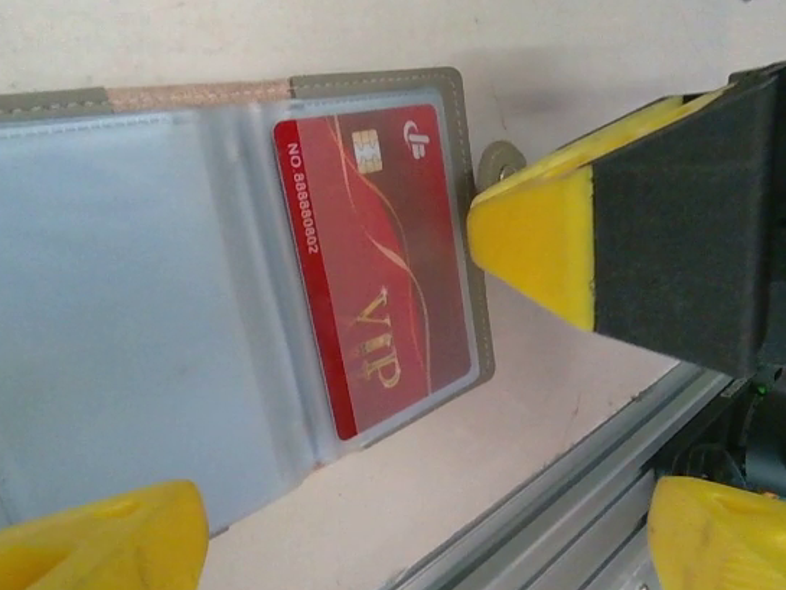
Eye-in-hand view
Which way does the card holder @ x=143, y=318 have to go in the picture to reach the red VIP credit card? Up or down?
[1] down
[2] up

2

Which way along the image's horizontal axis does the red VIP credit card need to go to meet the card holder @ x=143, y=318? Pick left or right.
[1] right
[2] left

2

